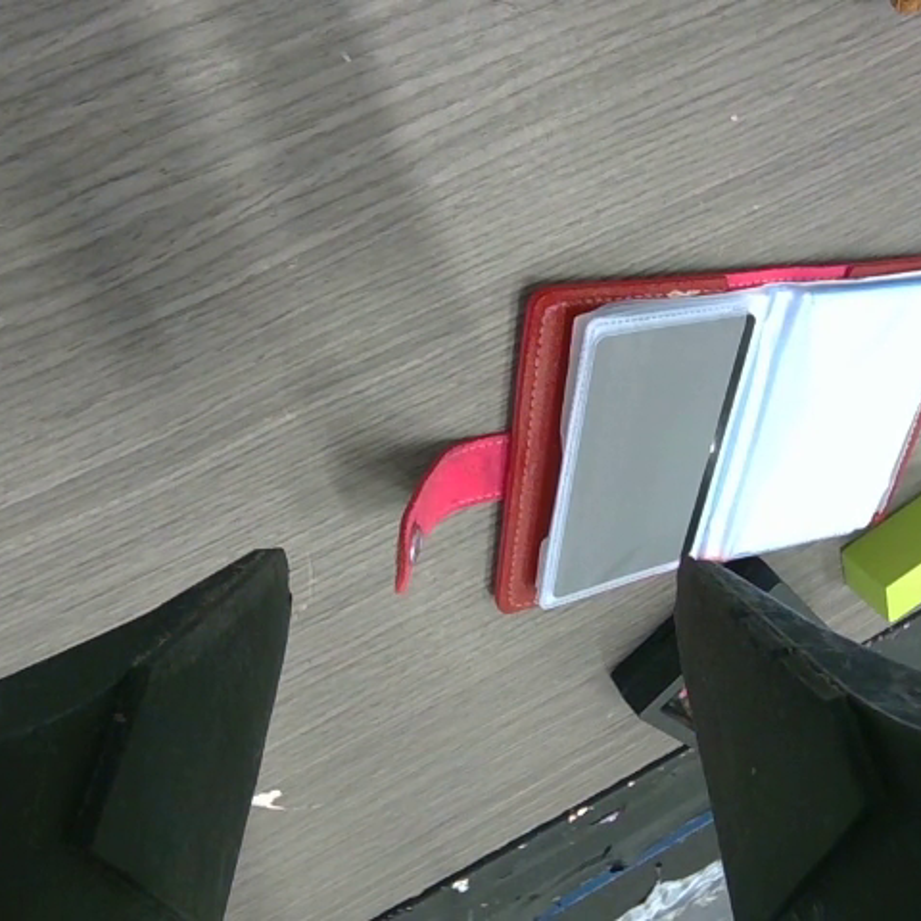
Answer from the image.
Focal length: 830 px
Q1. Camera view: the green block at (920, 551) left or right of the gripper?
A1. right

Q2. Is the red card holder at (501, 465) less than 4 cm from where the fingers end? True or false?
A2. false

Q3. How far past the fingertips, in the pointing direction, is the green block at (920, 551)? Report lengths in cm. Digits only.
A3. 9.0

